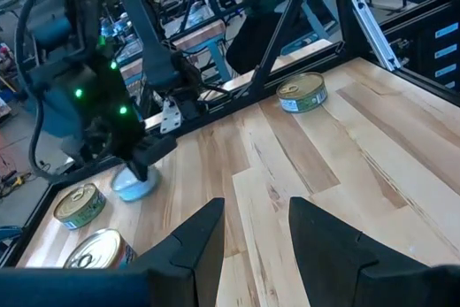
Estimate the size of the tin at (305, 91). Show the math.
True size: about 8.0 cm
Endpoints: (280, 98), (325, 86)
Apparent size = sqrt((325 - 280)^2 + (98 - 86)^2) = 47 px
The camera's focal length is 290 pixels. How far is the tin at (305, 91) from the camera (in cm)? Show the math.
Distance = focal length * true size / apparent size = 290 * 8.0 / 47 = 49.4 cm
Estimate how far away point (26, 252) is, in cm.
50.9
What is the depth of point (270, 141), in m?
0.48
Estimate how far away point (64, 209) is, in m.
0.51
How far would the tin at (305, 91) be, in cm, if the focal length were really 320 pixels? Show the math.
Distance = focal length * true size / apparent size = 320 * 8.0 / 47 = 54.5 cm
